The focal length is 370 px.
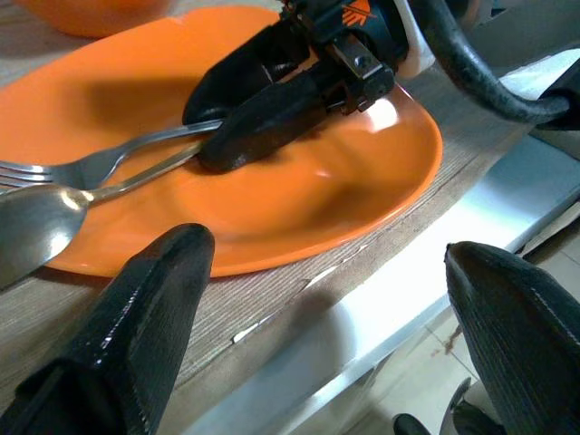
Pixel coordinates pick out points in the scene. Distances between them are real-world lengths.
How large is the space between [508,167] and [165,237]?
0.178 metres

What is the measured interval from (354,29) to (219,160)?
0.253ft

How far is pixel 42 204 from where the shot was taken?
12.8 centimetres

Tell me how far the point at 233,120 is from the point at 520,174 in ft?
0.484

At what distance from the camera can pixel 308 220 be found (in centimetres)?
15.2

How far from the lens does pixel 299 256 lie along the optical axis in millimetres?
133

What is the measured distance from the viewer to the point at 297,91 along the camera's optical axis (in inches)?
5.98

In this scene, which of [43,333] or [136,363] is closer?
[136,363]

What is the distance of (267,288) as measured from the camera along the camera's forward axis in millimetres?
131

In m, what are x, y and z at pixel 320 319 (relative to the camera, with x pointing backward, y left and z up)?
(-0.129, -0.010, -0.035)

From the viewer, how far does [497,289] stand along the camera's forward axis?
7.6 cm

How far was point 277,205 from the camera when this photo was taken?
6.24 inches

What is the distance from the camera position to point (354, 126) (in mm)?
190

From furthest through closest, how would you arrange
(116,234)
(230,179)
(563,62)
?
(563,62), (230,179), (116,234)

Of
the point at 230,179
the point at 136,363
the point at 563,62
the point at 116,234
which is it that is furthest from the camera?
the point at 563,62

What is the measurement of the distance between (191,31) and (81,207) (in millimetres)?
165

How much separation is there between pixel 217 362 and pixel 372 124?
0.136m

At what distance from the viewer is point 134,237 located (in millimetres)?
139

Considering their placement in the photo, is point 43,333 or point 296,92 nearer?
point 43,333

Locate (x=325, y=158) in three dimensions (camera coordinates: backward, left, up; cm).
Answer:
(-17.8, -1.6, 3.0)

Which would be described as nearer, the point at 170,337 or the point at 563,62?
the point at 170,337

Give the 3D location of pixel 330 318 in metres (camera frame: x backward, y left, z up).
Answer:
(-0.130, -0.013, -0.035)
